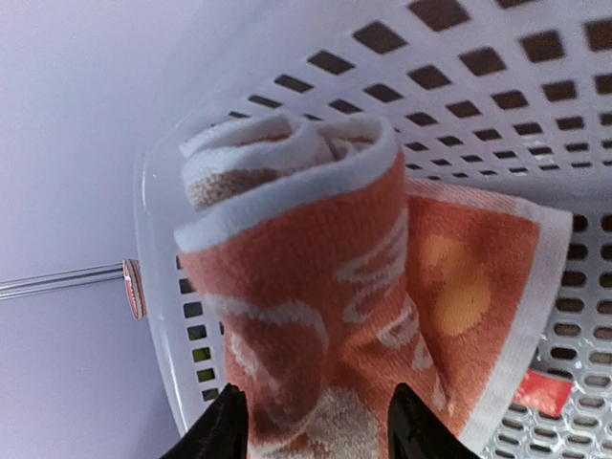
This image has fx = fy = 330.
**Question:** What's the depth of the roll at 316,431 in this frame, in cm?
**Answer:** Around 9.5 cm.

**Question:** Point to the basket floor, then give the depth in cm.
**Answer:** 572,318, 9.1 cm

